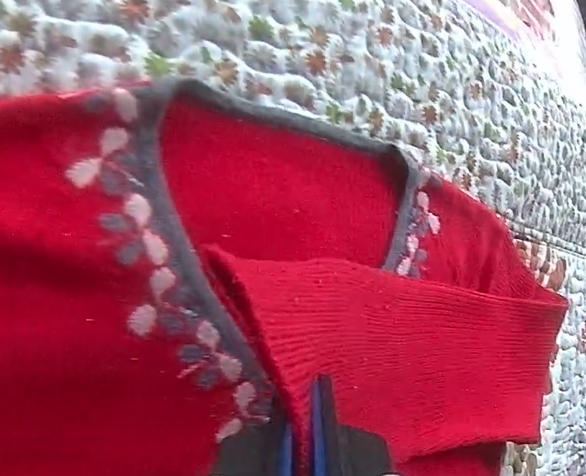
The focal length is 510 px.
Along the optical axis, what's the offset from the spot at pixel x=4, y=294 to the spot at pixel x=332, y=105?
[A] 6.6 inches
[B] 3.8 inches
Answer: [B] 3.8 inches
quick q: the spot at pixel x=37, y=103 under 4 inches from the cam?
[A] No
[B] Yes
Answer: [A] No
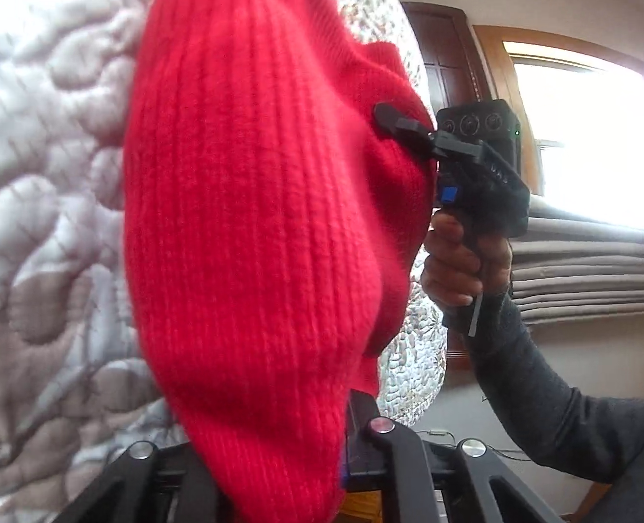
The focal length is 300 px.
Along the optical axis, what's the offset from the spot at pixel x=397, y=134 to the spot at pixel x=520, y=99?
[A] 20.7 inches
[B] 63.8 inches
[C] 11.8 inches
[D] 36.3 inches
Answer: [D] 36.3 inches
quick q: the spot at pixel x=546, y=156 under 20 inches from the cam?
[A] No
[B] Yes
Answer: [A] No
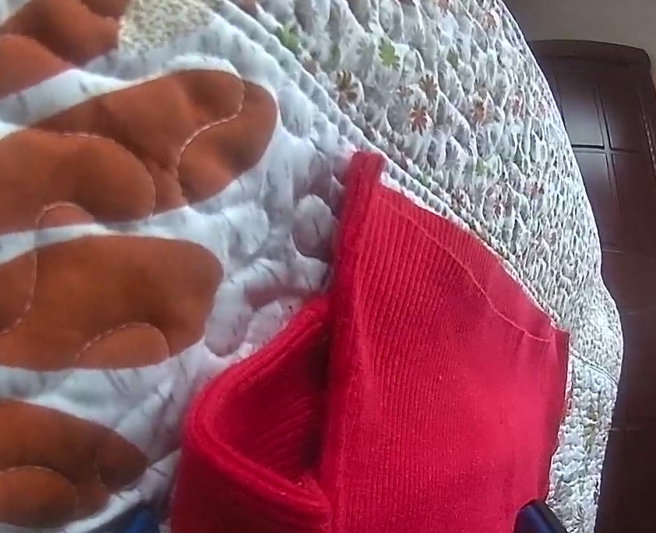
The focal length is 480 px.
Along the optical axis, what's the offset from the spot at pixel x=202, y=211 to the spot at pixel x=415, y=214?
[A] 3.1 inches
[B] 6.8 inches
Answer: [A] 3.1 inches
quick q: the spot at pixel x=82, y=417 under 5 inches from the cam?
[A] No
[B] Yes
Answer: [B] Yes
